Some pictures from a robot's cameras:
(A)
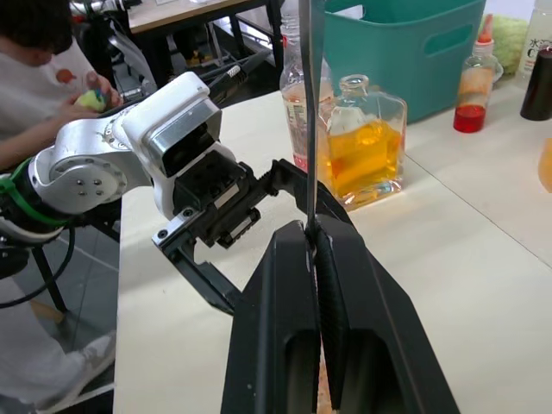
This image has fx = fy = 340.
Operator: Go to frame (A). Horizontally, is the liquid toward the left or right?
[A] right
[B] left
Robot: [A]
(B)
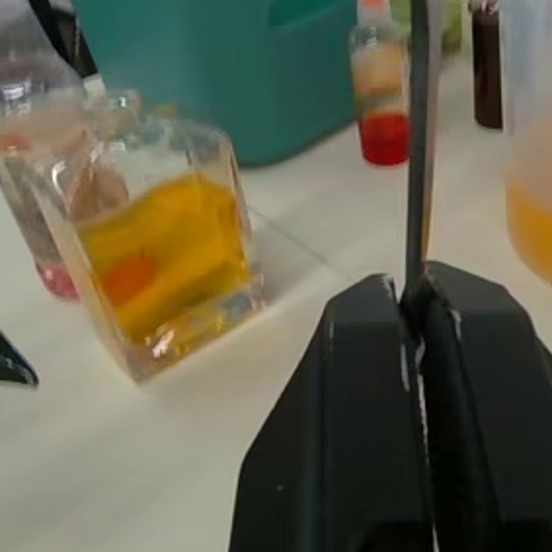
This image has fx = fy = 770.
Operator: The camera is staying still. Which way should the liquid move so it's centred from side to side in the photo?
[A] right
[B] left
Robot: [A]
